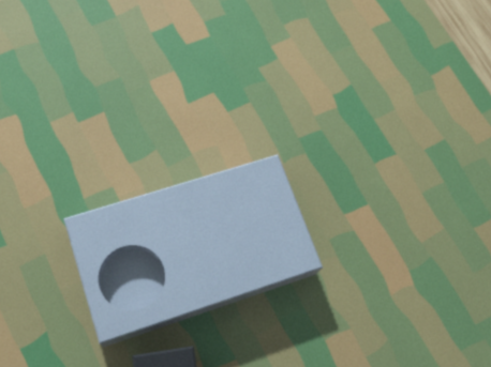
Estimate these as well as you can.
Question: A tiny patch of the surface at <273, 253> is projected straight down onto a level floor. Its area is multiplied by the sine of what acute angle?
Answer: 90 degrees

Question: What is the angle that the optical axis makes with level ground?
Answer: 69 degrees

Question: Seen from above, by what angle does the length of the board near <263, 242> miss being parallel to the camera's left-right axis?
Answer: 20 degrees

